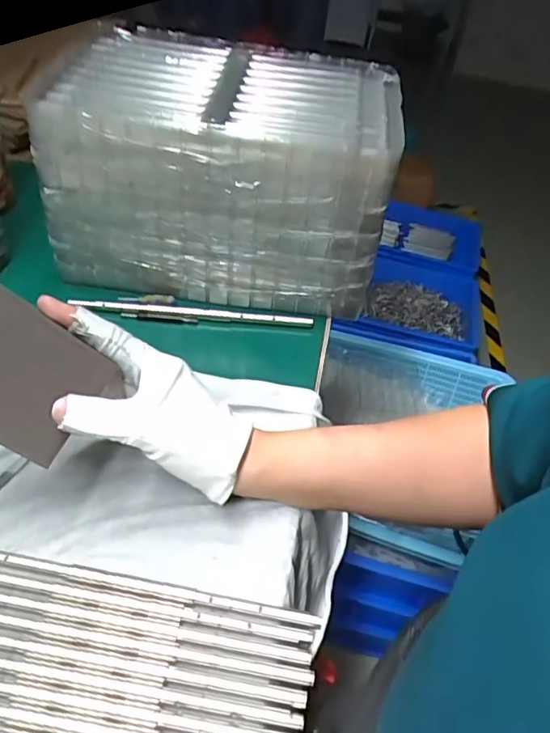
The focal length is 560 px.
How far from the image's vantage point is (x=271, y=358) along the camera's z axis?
1.734 ft

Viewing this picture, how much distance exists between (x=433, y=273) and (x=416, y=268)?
5.0cm

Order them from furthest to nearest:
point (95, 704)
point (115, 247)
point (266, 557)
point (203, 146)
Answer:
point (115, 247)
point (203, 146)
point (266, 557)
point (95, 704)

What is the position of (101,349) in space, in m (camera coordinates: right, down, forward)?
(-0.097, -0.009, 0.315)

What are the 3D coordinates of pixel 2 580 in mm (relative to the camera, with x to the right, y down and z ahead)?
(-154, 120, 317)

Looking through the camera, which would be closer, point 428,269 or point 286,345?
point 286,345

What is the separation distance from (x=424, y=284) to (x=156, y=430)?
1371mm

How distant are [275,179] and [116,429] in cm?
22.3

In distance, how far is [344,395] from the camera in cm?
79.1

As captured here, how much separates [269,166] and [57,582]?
0.306 m

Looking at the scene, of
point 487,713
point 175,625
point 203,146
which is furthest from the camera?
point 203,146

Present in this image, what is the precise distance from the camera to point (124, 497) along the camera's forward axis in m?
0.364

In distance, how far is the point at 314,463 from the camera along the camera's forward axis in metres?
0.345

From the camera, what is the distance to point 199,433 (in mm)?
329

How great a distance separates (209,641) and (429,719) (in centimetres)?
13.3

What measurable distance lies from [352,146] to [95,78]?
0.202 meters

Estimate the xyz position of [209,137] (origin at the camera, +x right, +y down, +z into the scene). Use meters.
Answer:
(-0.047, -0.164, 0.403)

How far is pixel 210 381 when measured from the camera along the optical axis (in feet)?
1.392

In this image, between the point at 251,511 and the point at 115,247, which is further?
the point at 115,247

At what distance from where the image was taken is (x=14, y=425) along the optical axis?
0.299m

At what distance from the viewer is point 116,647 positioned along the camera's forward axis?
0.297 meters

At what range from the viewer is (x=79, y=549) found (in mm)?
336

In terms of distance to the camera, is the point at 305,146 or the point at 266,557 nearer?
the point at 266,557
